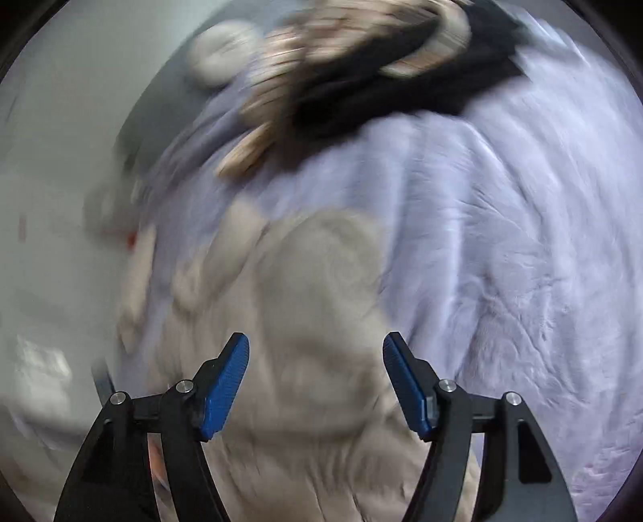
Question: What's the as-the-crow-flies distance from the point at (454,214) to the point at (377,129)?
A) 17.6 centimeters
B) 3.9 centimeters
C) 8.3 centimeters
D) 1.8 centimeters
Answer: A

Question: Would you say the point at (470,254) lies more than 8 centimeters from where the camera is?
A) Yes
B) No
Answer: A

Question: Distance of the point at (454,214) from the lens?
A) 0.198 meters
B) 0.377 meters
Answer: A

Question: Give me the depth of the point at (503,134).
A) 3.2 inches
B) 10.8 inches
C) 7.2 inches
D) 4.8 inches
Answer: C

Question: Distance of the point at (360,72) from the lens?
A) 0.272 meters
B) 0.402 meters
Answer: A

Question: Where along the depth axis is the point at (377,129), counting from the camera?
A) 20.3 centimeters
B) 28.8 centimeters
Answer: B

